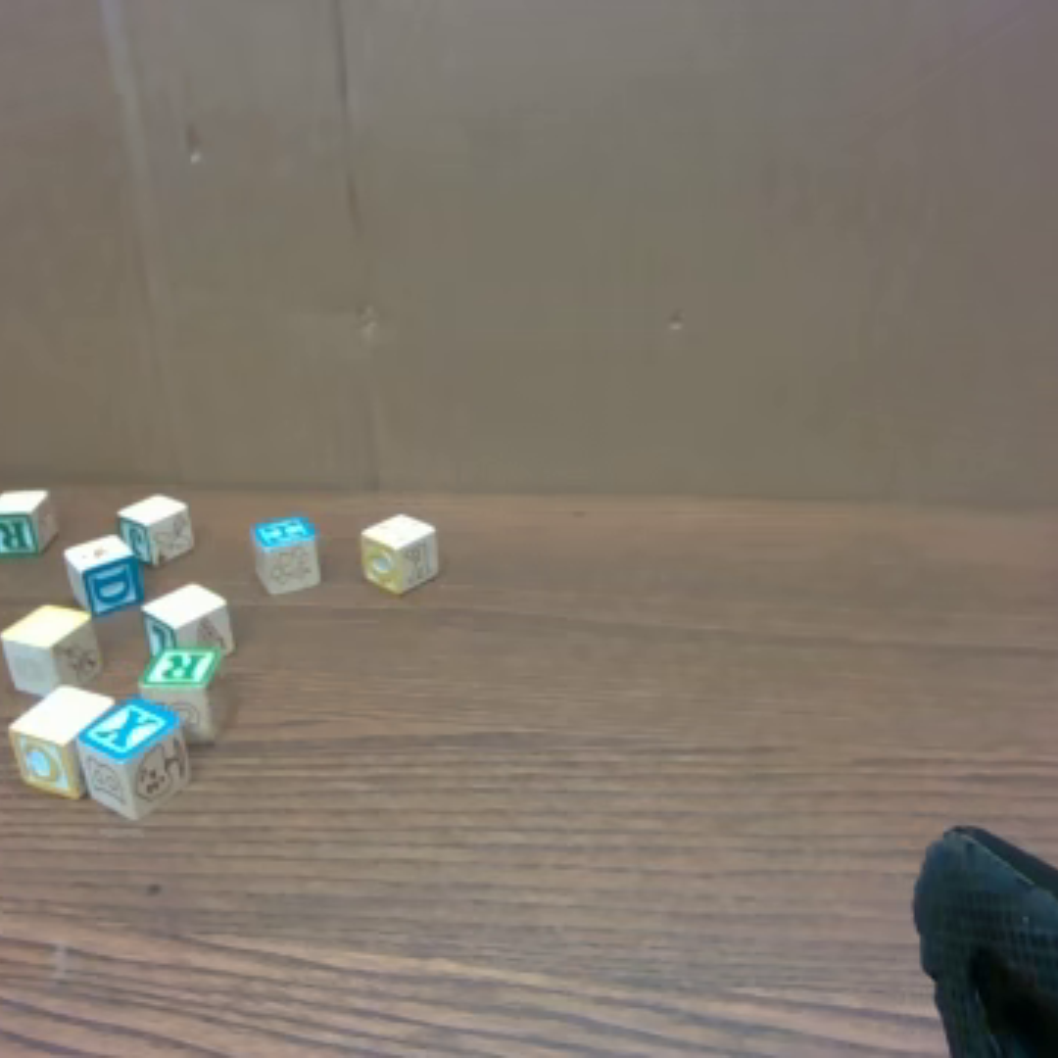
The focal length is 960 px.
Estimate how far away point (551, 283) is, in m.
0.579
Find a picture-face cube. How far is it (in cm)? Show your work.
Pixel: (136, 765)
Edge pixels: (88, 790), (179, 726)
Size in the image = √((179 - 88)² + (790 - 726)²) = 111 px
Physical size ≈ 4.4 cm
Depth = focal length · physical size / size in the image = 960 · 4.4 / 111 = 38.1 cm
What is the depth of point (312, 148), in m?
0.567
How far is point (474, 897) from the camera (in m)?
0.329
